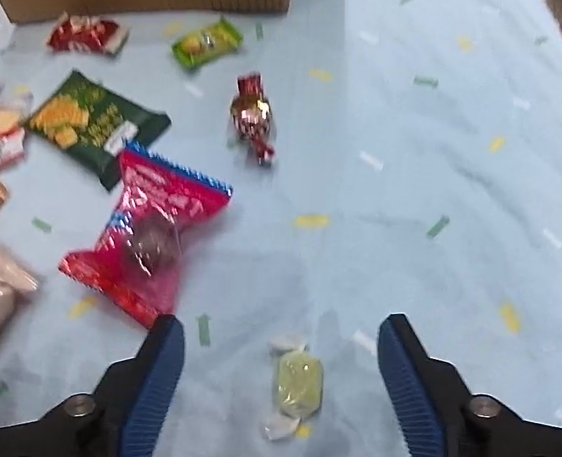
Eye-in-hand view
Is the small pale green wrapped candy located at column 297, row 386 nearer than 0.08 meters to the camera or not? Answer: no
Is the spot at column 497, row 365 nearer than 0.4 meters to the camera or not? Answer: yes
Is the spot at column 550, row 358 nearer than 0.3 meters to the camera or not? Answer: yes
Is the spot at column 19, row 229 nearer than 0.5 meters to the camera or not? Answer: yes
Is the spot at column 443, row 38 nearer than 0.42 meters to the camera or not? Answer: yes
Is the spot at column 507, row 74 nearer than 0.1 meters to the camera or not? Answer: no
